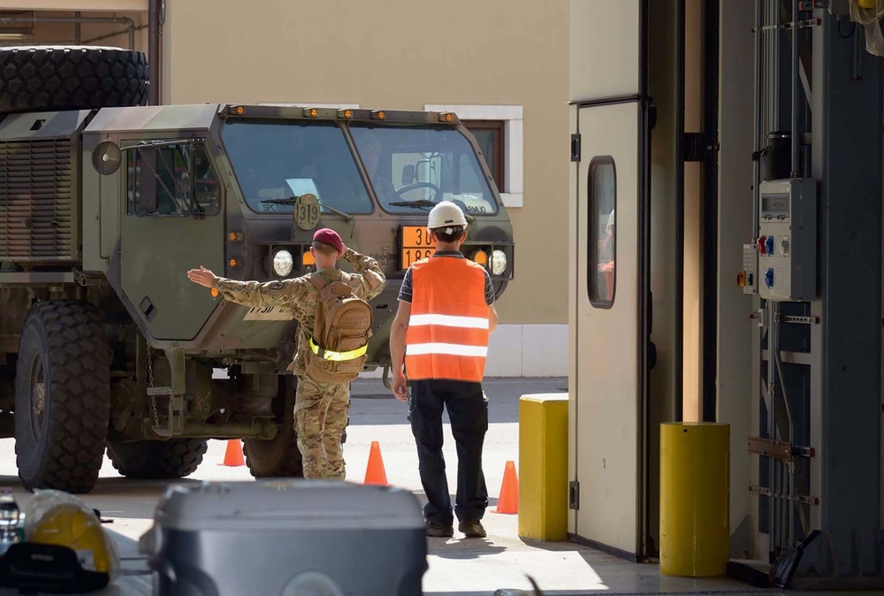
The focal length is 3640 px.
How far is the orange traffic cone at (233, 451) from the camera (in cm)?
2715.6
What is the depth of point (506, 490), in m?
21.953
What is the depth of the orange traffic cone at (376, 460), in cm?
2310.9
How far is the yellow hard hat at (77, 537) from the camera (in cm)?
867.2
